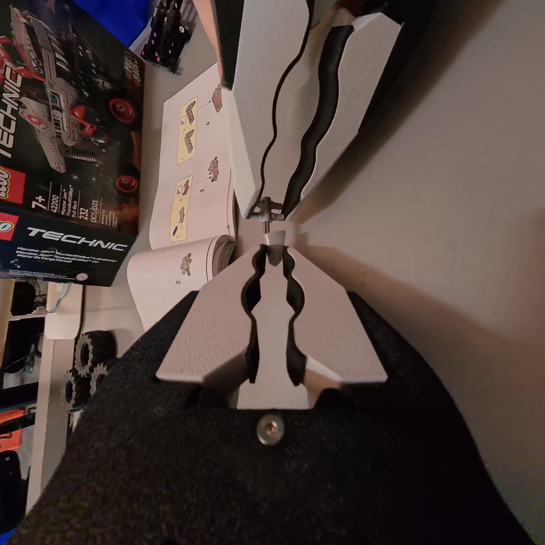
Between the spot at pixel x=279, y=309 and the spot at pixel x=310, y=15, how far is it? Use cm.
Somewhere around 15.1 cm.

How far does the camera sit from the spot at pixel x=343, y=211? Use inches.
Estimated at 6.0 in.

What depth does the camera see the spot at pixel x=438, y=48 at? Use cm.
The spot at pixel x=438, y=48 sits about 13.2 cm away.

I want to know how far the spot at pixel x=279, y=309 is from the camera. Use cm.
Depth: 17.1 cm.

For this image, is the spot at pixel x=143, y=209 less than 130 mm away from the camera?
nope

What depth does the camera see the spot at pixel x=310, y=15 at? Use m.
It's roughly 0.087 m from the lens.

